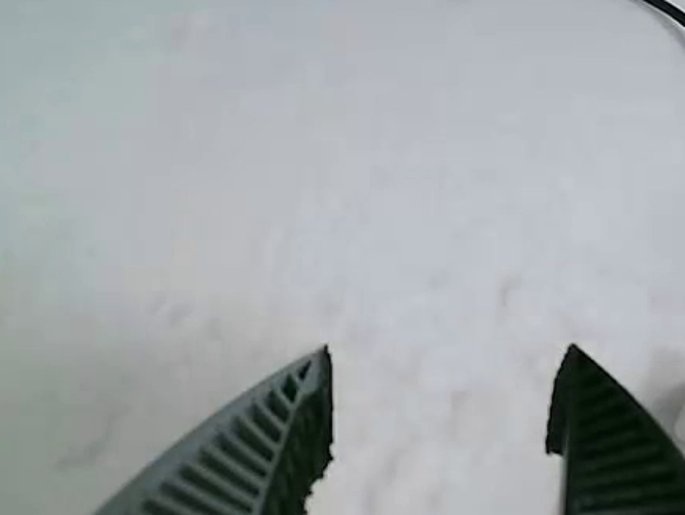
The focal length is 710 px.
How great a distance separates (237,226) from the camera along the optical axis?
0.251 meters

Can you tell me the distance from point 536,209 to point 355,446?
0.359 ft

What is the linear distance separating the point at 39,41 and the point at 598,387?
27.0 cm

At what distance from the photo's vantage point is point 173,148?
26.8 cm

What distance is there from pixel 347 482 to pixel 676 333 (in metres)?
0.119

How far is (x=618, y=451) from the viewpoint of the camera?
96 mm

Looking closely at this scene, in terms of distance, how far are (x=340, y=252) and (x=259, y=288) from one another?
3.1 cm

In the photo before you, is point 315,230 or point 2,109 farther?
point 2,109

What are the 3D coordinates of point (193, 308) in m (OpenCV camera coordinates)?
(-0.049, 0.017, 0.235)

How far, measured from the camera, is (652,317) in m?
0.238

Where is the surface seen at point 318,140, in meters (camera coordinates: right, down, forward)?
(-0.009, -0.045, 0.272)

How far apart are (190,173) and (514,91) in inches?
5.25

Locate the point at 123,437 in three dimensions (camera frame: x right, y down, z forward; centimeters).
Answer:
(-6.4, 5.3, 21.4)

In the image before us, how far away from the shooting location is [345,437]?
0.216 meters

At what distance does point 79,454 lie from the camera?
8.31 inches

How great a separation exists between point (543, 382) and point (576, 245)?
0.054 meters

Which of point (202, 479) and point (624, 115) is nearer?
point (202, 479)

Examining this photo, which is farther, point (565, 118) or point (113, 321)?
point (565, 118)

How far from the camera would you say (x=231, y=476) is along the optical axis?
9.5 cm

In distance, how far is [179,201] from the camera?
256 mm

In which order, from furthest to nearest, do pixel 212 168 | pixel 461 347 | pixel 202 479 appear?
1. pixel 212 168
2. pixel 461 347
3. pixel 202 479

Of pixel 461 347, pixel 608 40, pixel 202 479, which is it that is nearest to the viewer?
pixel 202 479

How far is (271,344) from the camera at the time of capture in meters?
0.229
